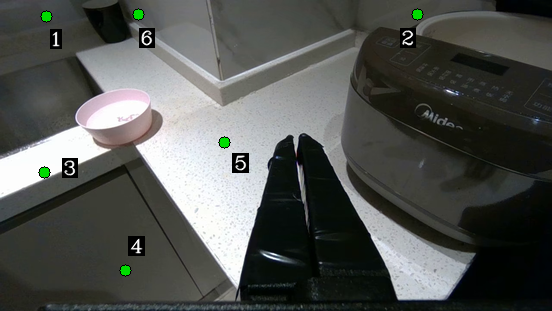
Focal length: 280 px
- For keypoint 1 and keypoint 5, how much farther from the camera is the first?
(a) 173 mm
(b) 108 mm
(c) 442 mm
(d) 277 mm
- d
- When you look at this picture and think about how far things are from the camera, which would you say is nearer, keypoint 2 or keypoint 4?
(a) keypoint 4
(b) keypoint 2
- b
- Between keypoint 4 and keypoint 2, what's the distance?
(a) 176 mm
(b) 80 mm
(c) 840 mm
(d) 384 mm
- c
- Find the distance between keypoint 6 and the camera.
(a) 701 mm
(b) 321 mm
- a
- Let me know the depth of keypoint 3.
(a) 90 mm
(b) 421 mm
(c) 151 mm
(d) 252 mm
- b
